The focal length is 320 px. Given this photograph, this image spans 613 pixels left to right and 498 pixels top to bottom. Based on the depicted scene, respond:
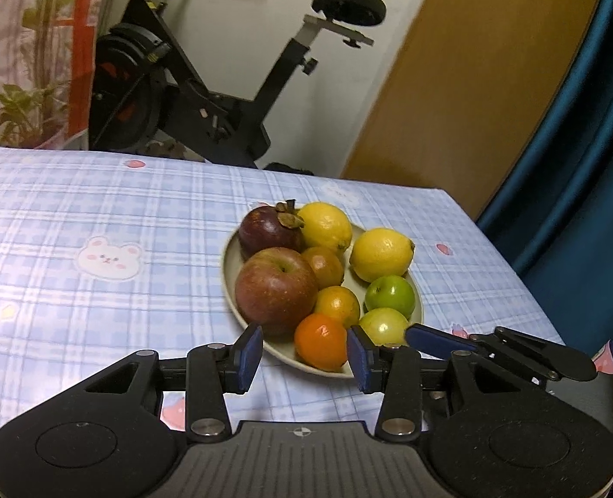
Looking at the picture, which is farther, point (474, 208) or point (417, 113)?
point (474, 208)

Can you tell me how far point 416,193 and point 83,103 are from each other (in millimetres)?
996

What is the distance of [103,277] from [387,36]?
3.664 feet

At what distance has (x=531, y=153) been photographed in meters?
0.506

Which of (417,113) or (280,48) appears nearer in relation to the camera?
(417,113)

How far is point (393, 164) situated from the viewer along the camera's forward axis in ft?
1.982

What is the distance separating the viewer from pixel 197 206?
33.2 cm

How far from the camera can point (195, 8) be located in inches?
35.97

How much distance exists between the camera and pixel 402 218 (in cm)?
46.2

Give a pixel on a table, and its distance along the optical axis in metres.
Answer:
(92,231), 0.256 metres

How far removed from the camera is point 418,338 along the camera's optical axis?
20.2 cm

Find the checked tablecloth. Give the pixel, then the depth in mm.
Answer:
(92, 308), 206 mm

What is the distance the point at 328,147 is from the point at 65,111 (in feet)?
3.122

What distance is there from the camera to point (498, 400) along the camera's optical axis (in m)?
0.060

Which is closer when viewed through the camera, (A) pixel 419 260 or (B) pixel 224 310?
(B) pixel 224 310

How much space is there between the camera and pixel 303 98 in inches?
43.80

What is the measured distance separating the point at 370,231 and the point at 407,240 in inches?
1.48

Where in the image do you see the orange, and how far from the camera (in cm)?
(321, 342), 21.2 cm

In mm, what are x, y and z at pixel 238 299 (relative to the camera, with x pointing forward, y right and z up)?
(225, -48, -36)

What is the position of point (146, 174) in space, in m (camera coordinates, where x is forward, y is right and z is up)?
(0.344, -0.188, 0.089)
